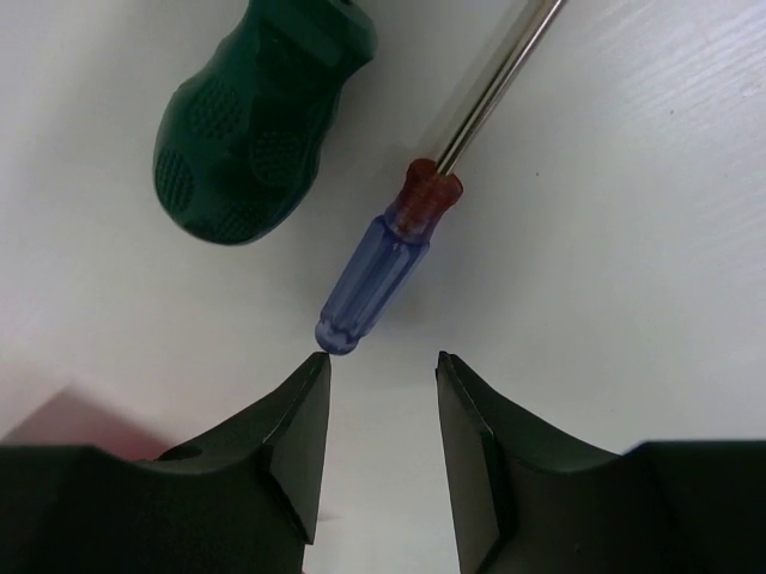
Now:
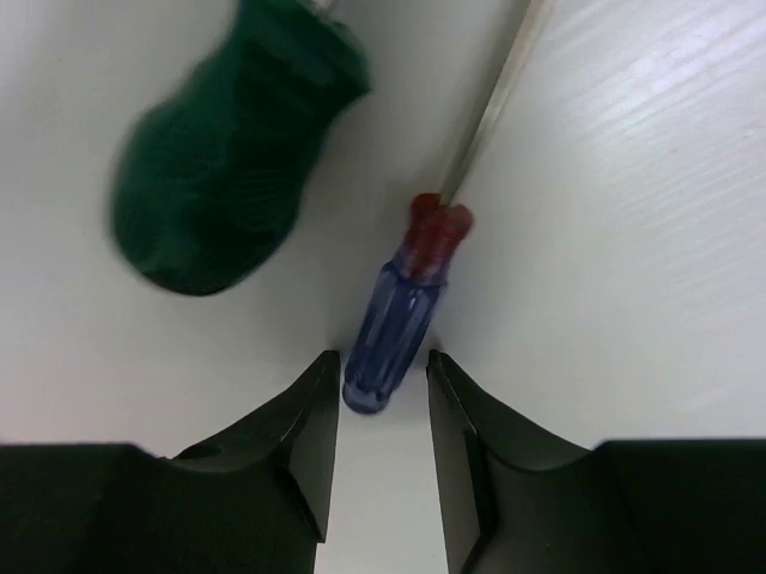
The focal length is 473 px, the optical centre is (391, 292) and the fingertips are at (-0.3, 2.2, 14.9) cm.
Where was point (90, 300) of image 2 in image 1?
[137, 248]
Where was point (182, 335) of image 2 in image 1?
[214, 282]
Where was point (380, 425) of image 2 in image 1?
[376, 392]
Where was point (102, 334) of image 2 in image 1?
[147, 279]
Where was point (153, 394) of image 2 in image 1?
[190, 337]
